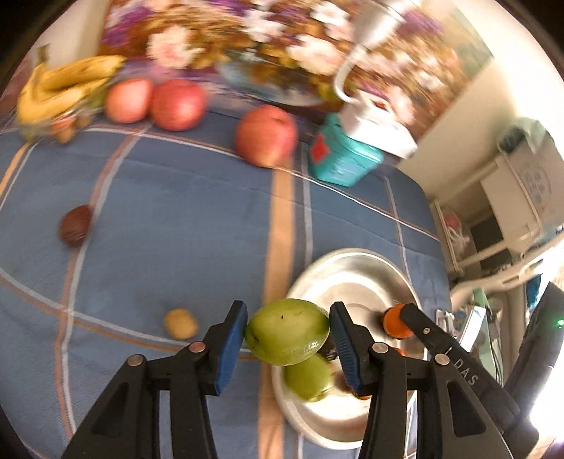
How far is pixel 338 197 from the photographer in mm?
298

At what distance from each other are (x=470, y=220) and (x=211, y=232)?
76.4 cm

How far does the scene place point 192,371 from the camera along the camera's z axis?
6.2cm

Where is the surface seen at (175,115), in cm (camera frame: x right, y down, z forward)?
(-12.9, -15.6, 19.6)

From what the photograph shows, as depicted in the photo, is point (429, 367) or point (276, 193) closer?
point (429, 367)

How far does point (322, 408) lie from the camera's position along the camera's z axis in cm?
17.8

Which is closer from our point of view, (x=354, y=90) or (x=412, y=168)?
(x=354, y=90)

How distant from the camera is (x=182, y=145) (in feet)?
0.719

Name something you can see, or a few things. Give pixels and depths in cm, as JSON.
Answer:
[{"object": "green fruit", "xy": [287, 331], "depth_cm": 10.0}, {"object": "bowl", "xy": [356, 259], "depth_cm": 23.7}]

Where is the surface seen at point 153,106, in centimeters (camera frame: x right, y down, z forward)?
(-16.1, -17.3, 18.6)

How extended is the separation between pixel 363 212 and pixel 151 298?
0.298 meters

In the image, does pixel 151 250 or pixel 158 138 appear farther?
pixel 158 138

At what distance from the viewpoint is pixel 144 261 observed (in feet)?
0.533

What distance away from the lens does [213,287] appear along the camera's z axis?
18.2cm

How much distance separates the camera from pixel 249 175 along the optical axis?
24.2cm

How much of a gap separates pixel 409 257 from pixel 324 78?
0.313 m

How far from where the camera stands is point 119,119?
7.10 inches

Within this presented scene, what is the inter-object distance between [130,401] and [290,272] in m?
0.184
